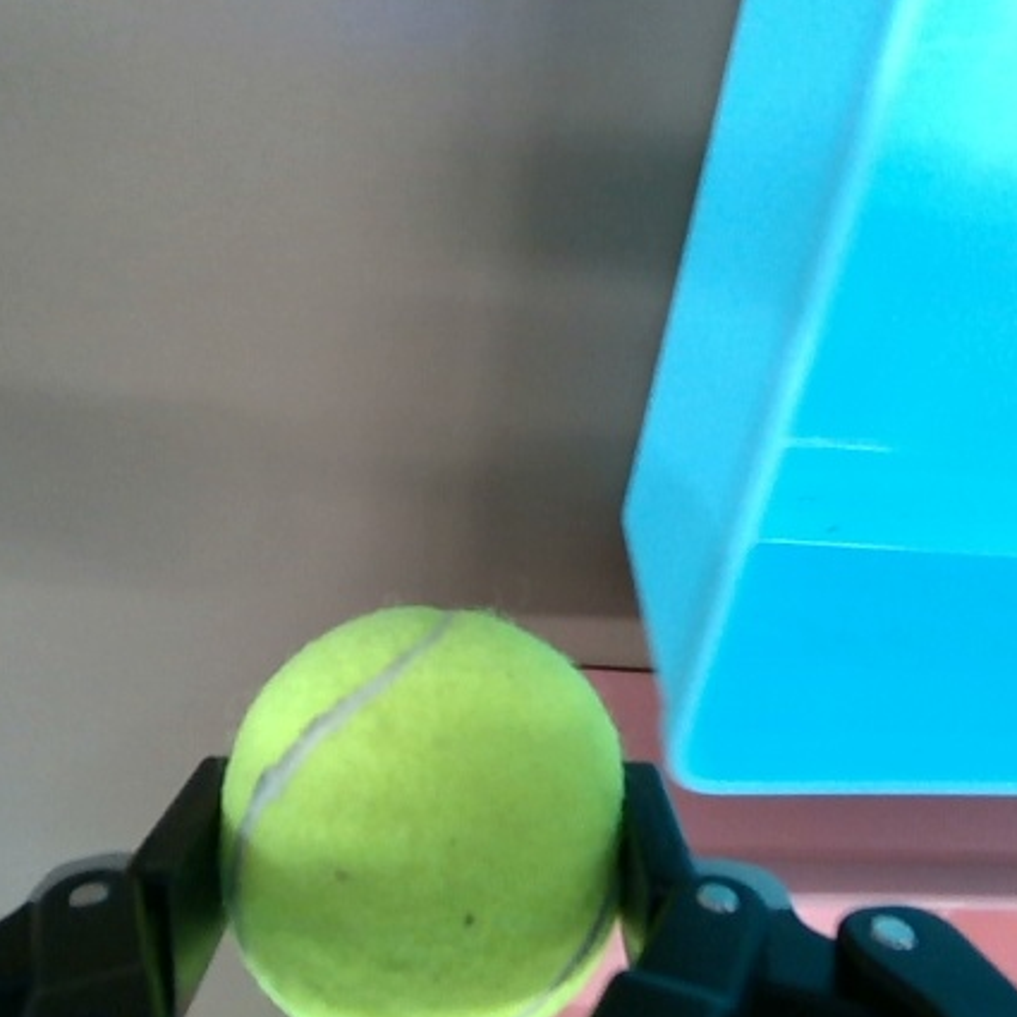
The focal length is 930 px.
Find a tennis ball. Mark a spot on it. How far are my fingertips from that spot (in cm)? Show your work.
Where the fingertips would meet: at (435, 805), depth ≈ 16.4 cm
Tennis ball: at (424, 776), depth ≈ 12.4 cm
Forward = object depth - fingertip depth = 12.4 - 16.4 = -4.0 cm
Right of the fingertips ≈ 0.1 cm
Down from the fingertips ≈ -1.8 cm
Distance = sqrt(forward^2 + right^2 + down^2) = sqrt((-4.0)^2 + 0.1^2 + (-1.8)^2) = 4.4 cm
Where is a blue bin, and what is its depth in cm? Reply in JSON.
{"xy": [939, 510], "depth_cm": 31.9}
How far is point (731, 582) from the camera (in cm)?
21.0
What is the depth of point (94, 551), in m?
0.289
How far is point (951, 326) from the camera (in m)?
0.285
